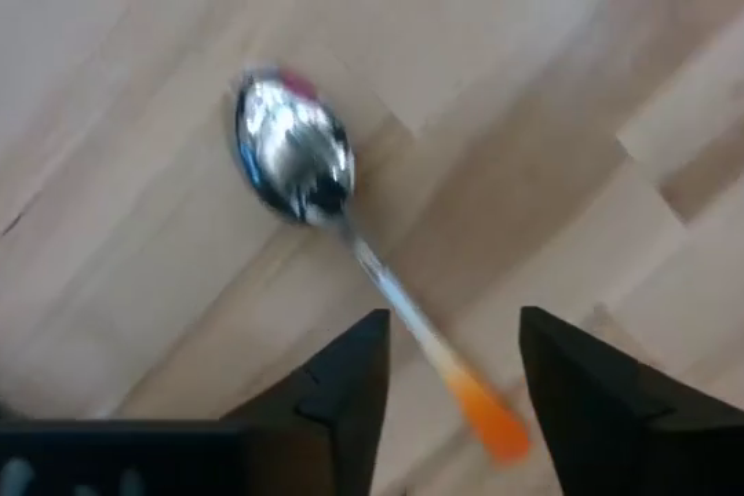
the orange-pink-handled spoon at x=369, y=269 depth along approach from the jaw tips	4 centimeters.
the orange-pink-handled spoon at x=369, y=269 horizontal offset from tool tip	Left by 3 centimeters.
